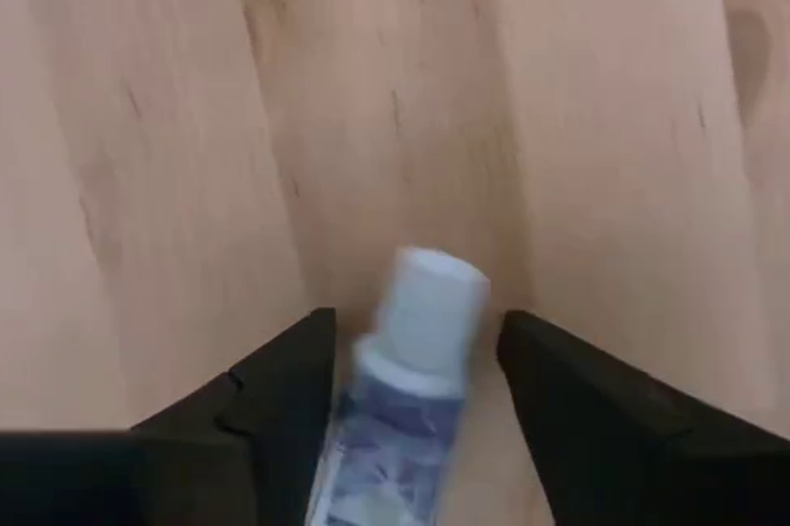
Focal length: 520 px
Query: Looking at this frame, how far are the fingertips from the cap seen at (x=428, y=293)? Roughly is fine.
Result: 2 cm
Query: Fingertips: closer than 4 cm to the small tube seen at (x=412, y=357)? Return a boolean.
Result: True
